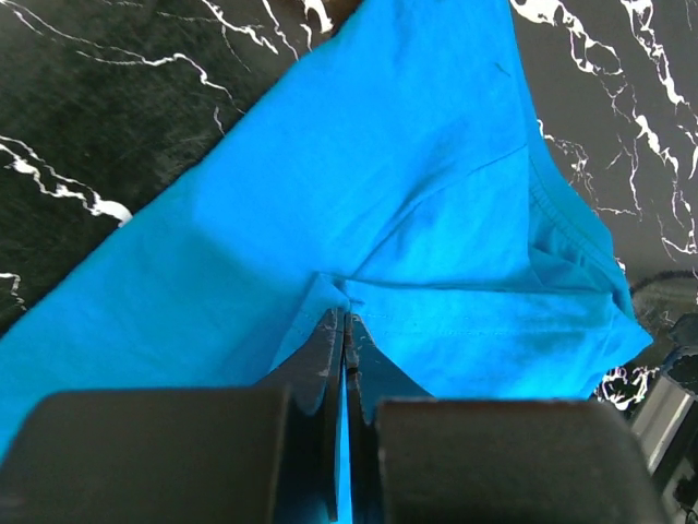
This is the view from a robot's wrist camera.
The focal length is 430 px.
Align with the blue cloth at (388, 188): left or right?

right

Forward gap along the tool axis between gripper tips and the blue cloth?

4.9 centimetres

